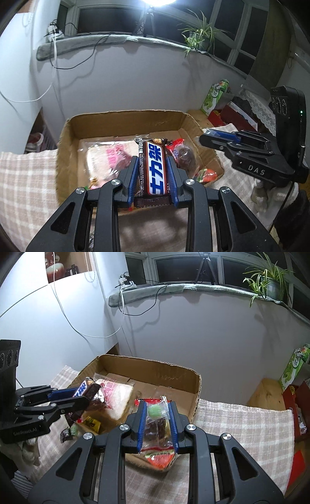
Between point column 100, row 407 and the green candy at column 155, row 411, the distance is 0.12m.
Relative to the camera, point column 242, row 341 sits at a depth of 0.44m.
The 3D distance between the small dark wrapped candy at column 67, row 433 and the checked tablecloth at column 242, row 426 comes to 0.36m.
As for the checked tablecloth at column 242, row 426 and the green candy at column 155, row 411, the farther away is the checked tablecloth.
